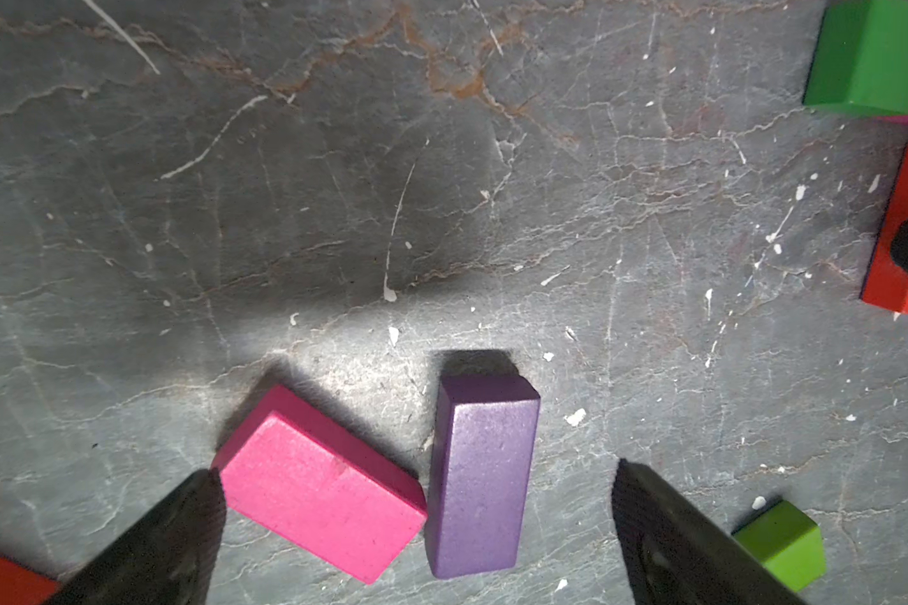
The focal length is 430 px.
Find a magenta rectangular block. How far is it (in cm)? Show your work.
Position in the image: (308, 482)
Endpoints: (235, 431), (402, 548)
Apparent size = sqrt((402 - 235)^2 + (548 - 431)^2) = 204 px
Physical size: about 6.2 cm
Distance = focal length * physical size / apparent size = 430 * 6.2 / 204 = 13.1 cm
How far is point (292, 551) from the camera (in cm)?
14.0
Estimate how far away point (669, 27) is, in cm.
12.8
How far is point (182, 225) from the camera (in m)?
0.110
